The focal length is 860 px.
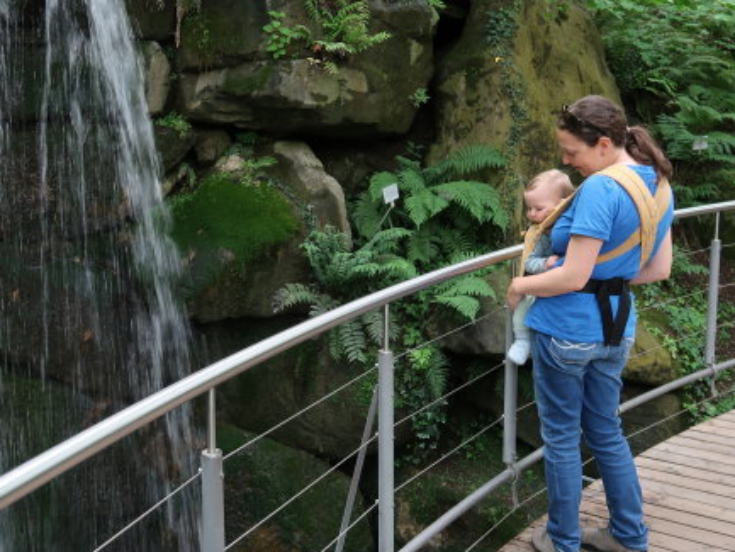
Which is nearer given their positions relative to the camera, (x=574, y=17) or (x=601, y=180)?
(x=601, y=180)

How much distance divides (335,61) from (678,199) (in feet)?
13.0

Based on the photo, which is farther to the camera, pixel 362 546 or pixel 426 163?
pixel 426 163

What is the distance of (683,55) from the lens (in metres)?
9.66

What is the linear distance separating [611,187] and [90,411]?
16.2 feet

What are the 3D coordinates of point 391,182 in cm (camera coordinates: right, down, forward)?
(20, -80, 732)

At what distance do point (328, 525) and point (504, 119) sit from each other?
12.5ft

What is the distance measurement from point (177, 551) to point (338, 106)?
12.4ft

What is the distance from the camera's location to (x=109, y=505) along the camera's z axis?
662 centimetres

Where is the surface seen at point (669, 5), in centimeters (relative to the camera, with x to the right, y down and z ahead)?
(318, -285, 912)

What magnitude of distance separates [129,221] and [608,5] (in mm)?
5359

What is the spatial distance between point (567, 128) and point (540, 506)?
422 centimetres

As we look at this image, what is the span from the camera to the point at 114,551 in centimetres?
654

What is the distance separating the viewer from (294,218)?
6836 millimetres

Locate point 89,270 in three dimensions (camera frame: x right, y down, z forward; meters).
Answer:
(-2.19, -0.04, 6.69)

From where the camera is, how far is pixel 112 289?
674cm

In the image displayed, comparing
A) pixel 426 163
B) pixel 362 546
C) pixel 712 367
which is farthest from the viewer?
pixel 426 163

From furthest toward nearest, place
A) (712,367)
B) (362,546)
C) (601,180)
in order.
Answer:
(362,546) → (712,367) → (601,180)

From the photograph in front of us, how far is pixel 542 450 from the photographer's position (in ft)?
11.6

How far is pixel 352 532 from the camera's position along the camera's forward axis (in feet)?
21.6

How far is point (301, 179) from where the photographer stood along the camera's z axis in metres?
7.06

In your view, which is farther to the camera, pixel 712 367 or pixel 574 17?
pixel 574 17

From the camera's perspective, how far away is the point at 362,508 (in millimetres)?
6798
